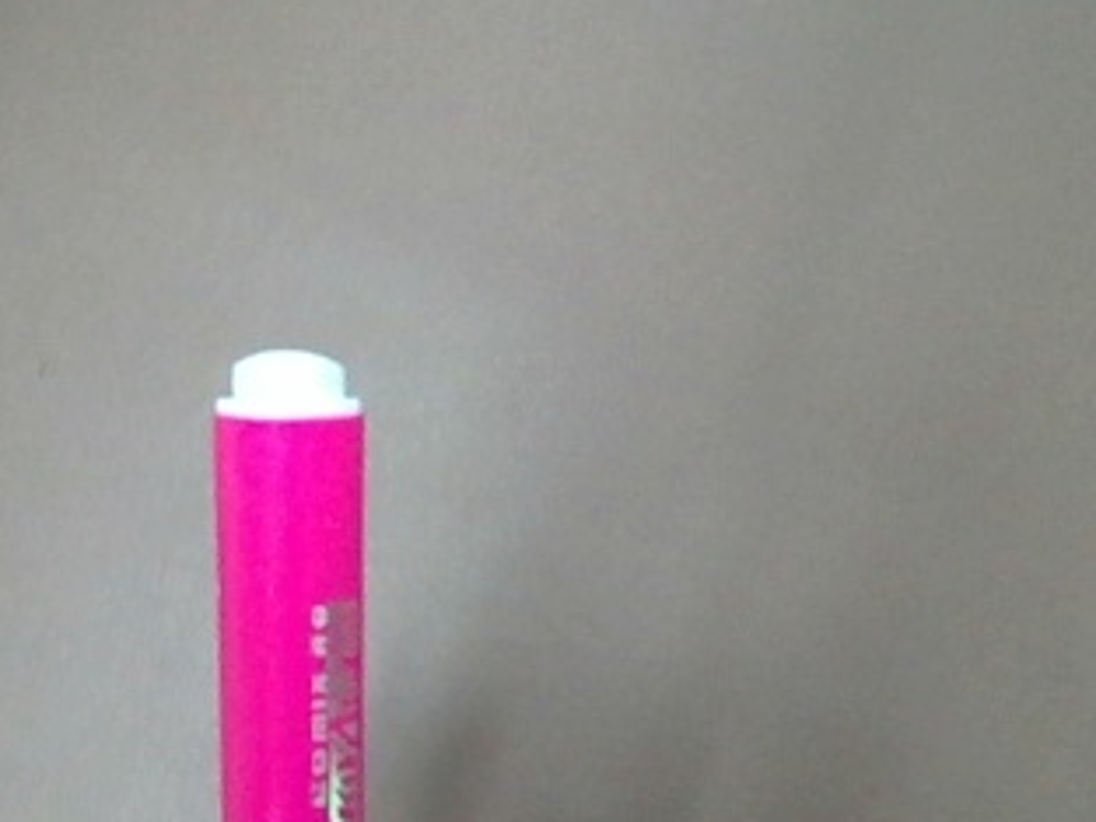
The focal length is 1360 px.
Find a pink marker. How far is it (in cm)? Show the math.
Position in the image: (285, 431)
Opposite edges: (225, 813), (362, 813)
Size in the image = 362 - 225 = 137 px
Actual size ≈ 1.5 cm
Depth = focal length × actual size / size in the image = 1360 × 1.5 / 137 = 14.9 cm
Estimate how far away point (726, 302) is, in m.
0.380
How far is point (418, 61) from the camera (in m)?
0.392
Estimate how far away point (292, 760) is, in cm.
14.8
